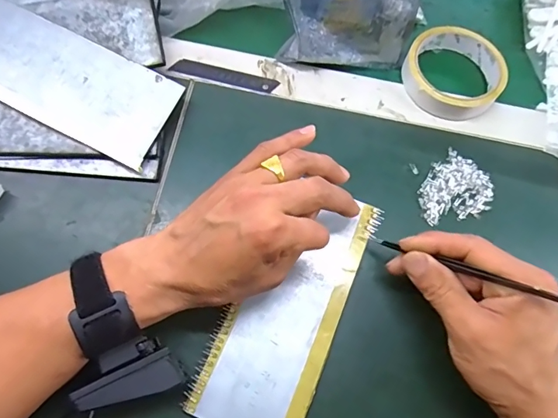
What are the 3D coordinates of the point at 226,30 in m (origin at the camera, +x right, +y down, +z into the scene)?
(-0.052, -0.178, 0.421)

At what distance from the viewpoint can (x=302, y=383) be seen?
31.0 cm

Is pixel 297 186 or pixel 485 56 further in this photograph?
pixel 485 56

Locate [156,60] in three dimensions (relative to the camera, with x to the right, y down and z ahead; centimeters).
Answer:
(-10.9, -13.1, 37.3)

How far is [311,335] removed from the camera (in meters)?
0.32

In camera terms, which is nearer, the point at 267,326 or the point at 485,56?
the point at 267,326

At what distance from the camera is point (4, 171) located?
0.35 m

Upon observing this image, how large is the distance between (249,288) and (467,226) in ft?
0.66

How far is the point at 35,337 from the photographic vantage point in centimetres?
25.5

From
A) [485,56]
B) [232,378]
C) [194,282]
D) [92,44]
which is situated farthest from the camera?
[485,56]

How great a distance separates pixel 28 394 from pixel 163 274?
10.8 centimetres

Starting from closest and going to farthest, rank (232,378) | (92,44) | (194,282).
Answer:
(194,282) → (232,378) → (92,44)

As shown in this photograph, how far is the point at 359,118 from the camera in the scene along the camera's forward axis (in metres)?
0.39

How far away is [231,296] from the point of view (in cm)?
28.0

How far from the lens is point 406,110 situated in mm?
396

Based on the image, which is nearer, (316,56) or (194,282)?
(194,282)

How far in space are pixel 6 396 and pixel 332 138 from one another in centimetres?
29.9

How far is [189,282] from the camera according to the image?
271 millimetres

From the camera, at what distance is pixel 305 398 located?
307mm

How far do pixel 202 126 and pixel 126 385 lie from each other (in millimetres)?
217

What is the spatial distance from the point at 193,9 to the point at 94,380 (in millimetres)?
319

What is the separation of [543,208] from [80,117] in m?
0.40

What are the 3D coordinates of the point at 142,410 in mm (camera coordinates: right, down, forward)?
(-99, 146, 305)
